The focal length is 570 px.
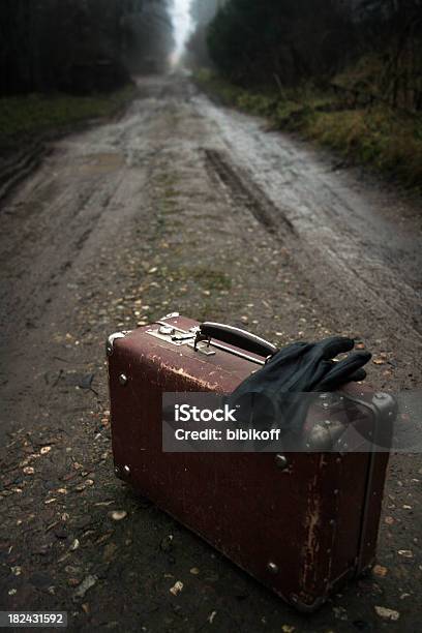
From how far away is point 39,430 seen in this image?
128 inches

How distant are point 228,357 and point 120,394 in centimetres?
53

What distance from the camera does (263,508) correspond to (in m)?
1.99

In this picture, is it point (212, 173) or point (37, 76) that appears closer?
point (212, 173)

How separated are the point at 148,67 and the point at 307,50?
140 ft

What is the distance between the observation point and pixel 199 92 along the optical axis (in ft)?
103

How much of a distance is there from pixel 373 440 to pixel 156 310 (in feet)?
9.88

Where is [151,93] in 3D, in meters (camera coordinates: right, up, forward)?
(-3.18, 11.91, 30.70)

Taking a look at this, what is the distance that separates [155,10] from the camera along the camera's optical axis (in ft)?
225

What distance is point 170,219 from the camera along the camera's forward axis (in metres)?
7.12

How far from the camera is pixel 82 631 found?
2.00 m

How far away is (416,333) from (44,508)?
2.90 m

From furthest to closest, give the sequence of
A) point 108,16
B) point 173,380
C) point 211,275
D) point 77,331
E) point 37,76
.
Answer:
point 108,16
point 37,76
point 211,275
point 77,331
point 173,380

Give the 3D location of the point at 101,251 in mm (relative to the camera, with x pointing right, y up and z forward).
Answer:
(-1173, 695, 6176)

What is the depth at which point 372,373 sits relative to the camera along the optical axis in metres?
3.73

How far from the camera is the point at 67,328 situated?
4.52 metres

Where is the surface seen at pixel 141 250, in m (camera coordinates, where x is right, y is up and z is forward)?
(-0.74, 0.70, 6.13)

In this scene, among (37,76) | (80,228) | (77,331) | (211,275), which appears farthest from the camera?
(37,76)

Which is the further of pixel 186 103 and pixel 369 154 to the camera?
pixel 186 103

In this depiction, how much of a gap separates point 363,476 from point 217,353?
2.40 ft

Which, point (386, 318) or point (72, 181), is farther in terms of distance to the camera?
point (72, 181)

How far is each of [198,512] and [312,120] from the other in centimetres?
1292

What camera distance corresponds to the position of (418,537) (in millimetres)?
2408
